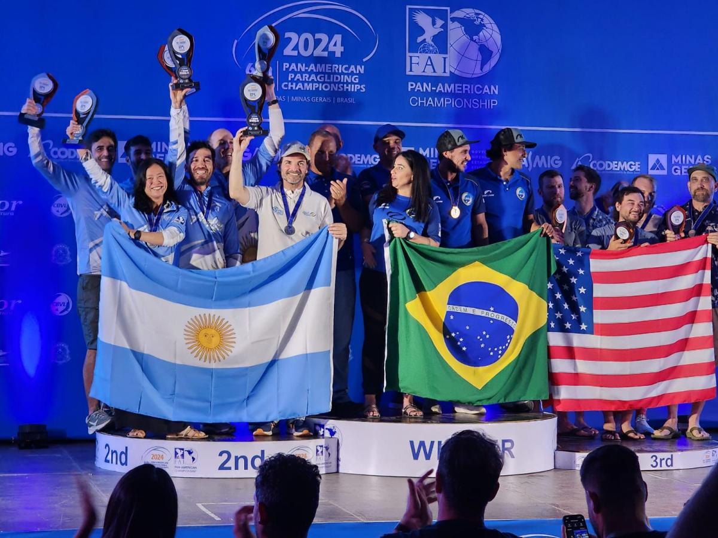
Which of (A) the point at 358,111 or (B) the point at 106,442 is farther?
(A) the point at 358,111

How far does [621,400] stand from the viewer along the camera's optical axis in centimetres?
706

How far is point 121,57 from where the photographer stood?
7945mm

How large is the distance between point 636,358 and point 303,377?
8.14 ft

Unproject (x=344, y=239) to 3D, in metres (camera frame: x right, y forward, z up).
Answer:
(-0.10, 6.50, 0.20)

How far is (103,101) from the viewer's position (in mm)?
7898

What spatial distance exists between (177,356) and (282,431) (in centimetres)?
125

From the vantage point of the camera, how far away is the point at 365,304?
23.6 feet

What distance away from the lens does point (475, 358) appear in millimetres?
6594

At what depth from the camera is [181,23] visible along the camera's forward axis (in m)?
8.08

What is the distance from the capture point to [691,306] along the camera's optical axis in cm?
715

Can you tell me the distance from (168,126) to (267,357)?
250 centimetres

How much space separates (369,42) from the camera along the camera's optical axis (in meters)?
8.33

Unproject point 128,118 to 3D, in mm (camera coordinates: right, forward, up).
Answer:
(-1868, 7914, 1227)

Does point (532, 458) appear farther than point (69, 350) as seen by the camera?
No

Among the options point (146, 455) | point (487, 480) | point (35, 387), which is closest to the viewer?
point (487, 480)

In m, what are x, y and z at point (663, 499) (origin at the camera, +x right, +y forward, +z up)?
(1.74, 5.58, -1.32)

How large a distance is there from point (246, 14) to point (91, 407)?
3.49 metres

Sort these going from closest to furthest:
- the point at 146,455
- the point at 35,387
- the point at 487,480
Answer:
the point at 487,480 < the point at 146,455 < the point at 35,387

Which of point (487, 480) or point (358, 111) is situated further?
point (358, 111)

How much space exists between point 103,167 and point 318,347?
7.19 ft

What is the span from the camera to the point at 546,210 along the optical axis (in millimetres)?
8023

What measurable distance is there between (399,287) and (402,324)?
0.82 feet
